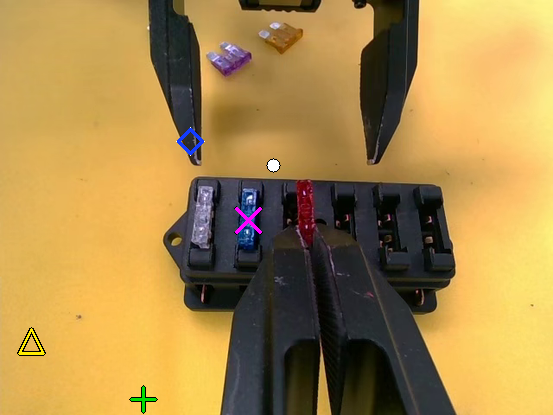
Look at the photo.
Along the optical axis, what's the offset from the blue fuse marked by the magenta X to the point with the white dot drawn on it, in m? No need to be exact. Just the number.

0.04

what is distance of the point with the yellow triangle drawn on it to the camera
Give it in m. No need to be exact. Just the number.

0.12

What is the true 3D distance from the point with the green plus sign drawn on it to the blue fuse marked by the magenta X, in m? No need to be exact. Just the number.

0.07

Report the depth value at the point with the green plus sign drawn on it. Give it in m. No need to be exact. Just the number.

0.12

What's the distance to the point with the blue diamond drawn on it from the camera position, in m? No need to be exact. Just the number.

0.13

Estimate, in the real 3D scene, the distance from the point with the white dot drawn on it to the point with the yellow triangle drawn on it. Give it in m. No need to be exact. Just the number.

0.11

